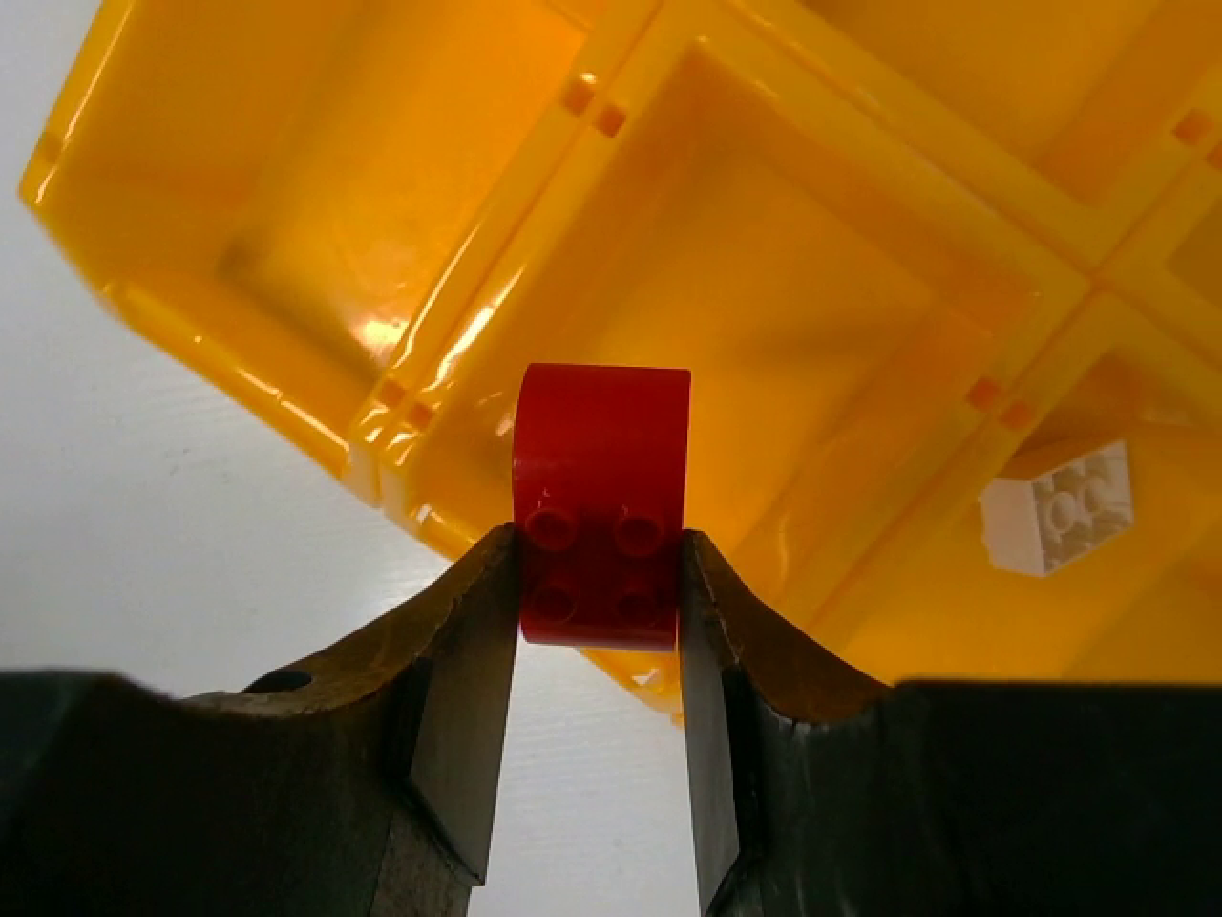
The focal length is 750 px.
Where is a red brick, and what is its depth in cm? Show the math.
Position in the image: (604, 478)
Endpoints: (590, 645), (604, 367)
Apparent span = √((604 - 590)² + (645 - 367)²) = 278 px
True span ≈ 5.5 cm
Depth = focal length × true span / apparent span = 750 × 5.5 / 278 = 14.8 cm
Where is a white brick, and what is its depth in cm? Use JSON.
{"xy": [1056, 507], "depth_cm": 23.1}
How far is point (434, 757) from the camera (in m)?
0.083
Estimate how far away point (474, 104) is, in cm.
25.1
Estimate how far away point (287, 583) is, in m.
0.302
